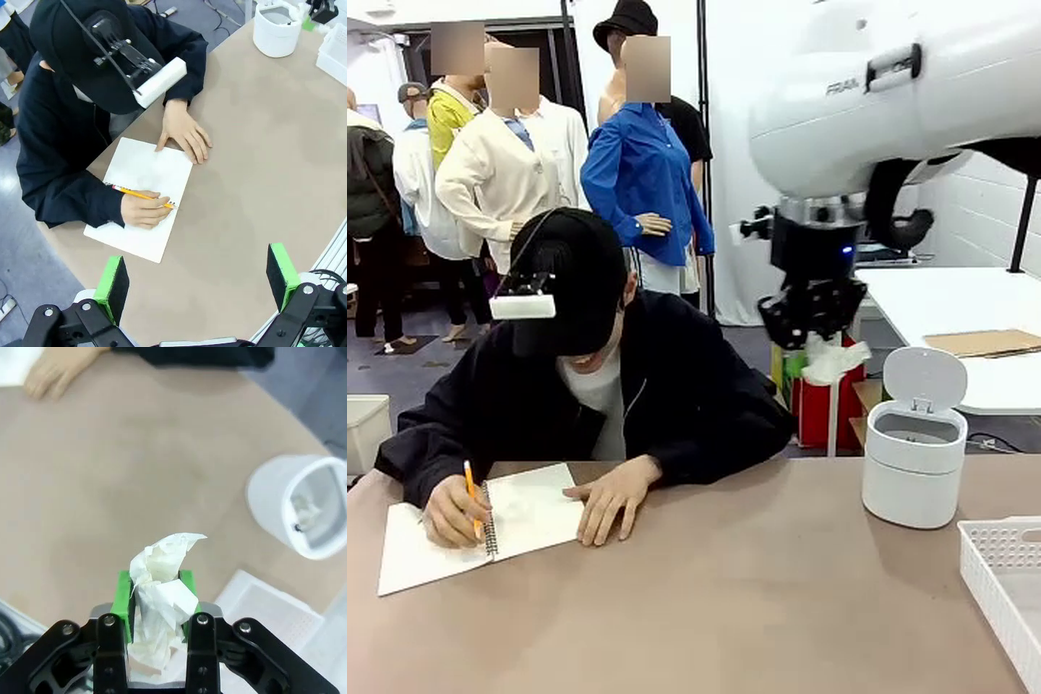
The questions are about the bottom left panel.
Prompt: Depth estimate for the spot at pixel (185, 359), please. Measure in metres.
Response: Maybe 0.33 m.

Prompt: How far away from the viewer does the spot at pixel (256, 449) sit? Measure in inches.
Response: I'd say 16 in.

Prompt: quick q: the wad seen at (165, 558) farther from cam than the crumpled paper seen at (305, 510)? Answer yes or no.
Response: No

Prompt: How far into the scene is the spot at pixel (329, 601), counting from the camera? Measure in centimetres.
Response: The spot at pixel (329, 601) sits about 52 cm away.

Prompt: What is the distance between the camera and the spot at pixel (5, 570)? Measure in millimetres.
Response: Roughly 427 mm from the viewpoint.

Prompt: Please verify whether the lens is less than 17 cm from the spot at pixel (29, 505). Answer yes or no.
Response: No

